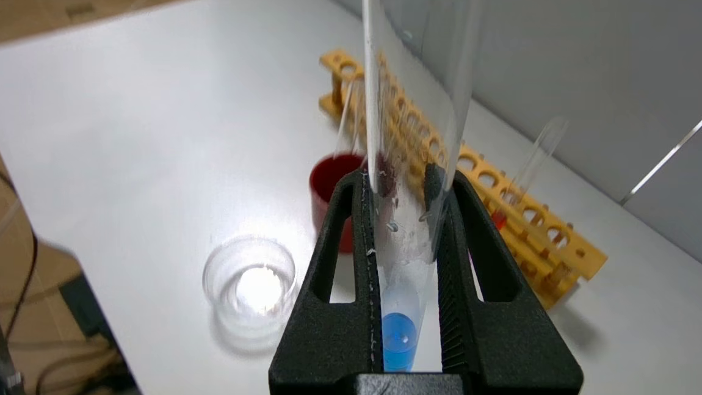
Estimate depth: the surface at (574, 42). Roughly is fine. Looks like 47cm.
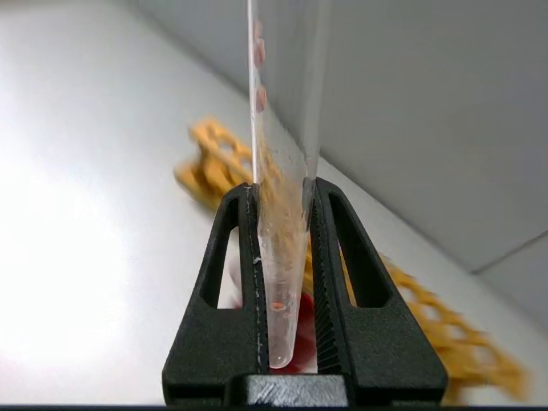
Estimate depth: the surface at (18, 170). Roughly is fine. Looks like 38cm.
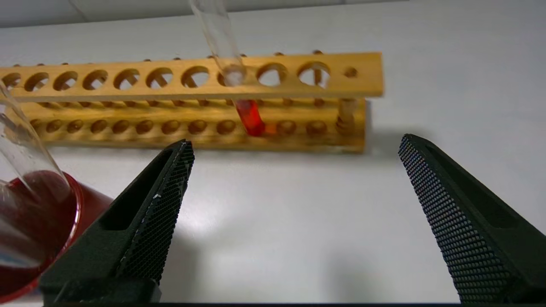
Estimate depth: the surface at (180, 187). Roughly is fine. Looks like 11cm.
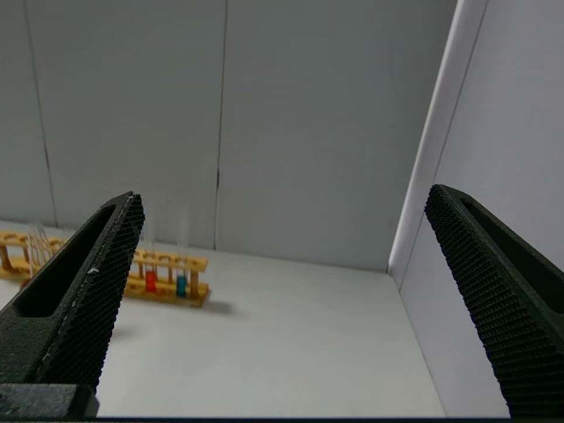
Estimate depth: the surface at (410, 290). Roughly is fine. Looks like 76cm.
